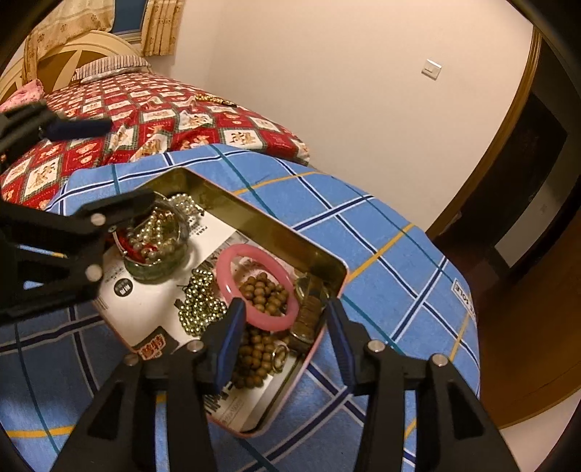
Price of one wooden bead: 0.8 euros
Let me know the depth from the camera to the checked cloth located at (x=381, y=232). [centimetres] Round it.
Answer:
roughly 28 centimeters
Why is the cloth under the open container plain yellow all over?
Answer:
It isn't plain yellow; the cloth is mainly blue with a checked pattern of dark, white and yellow lines.
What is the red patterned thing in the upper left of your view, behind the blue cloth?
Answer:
It is a bed with a red patterned quilt on it.
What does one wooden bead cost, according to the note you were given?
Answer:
One wooden bead costs 0.8 euros.
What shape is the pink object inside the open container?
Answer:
An oval ring
